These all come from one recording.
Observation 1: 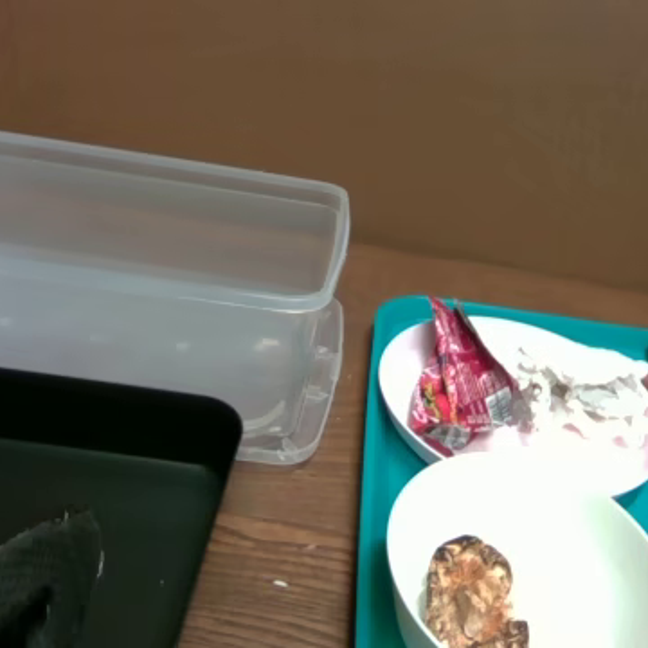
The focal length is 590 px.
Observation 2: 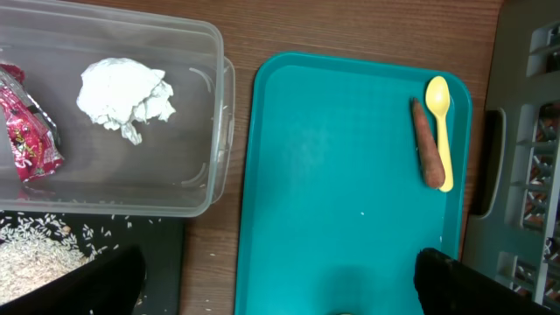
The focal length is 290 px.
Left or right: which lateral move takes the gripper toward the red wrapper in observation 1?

right

